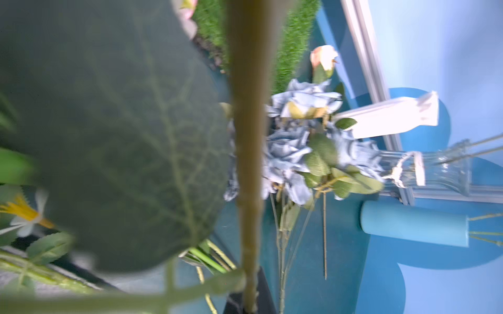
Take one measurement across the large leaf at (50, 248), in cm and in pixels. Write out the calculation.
Physical size ~ 1.8 cm
Opposite edges: (45, 236), (55, 259)
Size in the image = sqrt((55 - 45)**2 + (259 - 236)**2) = 25 px
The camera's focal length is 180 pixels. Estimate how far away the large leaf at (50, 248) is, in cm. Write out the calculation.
Distance from the camera = focal length * physical size / size in the image = 180 * 1.8 / 25 = 13.0 cm
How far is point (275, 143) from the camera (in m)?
0.199
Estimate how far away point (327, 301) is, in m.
0.406
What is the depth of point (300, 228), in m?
0.338
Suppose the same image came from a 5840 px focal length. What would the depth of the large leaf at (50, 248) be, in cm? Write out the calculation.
Distance from the camera = focal length * physical size / size in the image = 5840 * 1.8 / 25 = 420.5 cm
